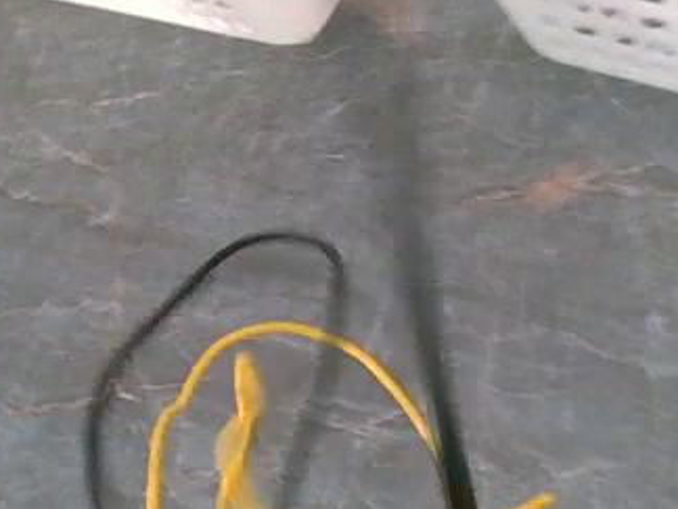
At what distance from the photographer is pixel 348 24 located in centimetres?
30.1

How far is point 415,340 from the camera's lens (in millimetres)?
237

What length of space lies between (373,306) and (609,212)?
2.92 inches

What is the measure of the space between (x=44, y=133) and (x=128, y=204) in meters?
0.059

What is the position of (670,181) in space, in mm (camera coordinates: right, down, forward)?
(95, -21, 234)

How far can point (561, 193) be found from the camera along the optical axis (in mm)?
244

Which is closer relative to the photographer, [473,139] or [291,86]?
[473,139]

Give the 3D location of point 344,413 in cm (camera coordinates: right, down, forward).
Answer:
(0.2, 4.6, 23.4)

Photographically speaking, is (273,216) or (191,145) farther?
(191,145)

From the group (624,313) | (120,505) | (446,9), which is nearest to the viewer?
(624,313)

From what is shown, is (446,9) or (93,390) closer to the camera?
(93,390)

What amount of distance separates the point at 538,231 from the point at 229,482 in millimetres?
117

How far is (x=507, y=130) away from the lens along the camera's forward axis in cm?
26.0

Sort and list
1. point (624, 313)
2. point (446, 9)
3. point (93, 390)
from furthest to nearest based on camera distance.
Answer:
point (446, 9), point (93, 390), point (624, 313)

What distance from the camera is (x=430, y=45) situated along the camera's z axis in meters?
0.285

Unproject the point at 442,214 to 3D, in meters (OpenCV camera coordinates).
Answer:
(0.032, -0.012, 0.253)

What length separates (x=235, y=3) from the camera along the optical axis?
0.263 m

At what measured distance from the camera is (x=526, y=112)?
260mm

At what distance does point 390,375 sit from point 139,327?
0.293 feet

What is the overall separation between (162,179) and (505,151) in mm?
122

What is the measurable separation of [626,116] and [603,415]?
0.307 feet

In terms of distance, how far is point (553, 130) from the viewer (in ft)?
0.834

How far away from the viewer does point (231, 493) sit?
9.21 inches
